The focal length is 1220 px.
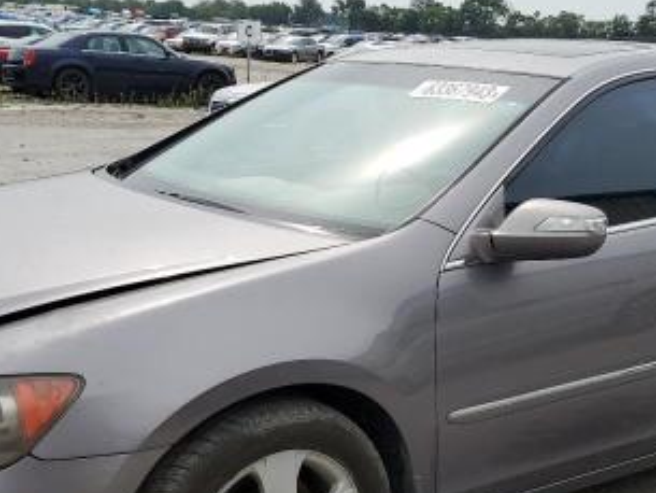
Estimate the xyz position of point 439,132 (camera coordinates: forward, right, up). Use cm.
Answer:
(358, 33, 33)

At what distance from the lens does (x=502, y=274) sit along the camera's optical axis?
3232mm

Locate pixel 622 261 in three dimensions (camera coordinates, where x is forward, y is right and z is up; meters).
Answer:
(3.51, 0.85, -0.04)

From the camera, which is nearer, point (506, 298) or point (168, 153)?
point (506, 298)

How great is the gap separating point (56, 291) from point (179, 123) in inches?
666

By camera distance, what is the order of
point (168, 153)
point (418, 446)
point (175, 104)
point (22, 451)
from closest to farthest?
point (22, 451)
point (418, 446)
point (168, 153)
point (175, 104)

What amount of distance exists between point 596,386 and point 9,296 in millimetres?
1669

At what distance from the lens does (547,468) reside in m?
3.45

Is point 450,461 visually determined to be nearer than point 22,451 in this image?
No

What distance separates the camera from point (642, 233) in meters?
3.60

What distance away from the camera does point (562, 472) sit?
11.5ft

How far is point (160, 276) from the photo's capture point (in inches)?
113

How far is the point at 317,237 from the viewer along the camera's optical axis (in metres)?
3.18

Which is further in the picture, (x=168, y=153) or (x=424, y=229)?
(x=168, y=153)

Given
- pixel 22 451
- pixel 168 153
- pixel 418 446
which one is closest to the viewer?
pixel 22 451

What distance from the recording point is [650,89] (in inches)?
152

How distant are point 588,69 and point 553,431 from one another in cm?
112

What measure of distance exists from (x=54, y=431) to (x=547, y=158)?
165cm

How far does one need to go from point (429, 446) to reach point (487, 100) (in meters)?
1.12

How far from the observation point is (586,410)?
11.4 ft

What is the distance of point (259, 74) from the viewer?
1501 inches

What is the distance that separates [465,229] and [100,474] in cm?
120

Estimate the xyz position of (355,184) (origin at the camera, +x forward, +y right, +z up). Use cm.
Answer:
(349, 8, 18)
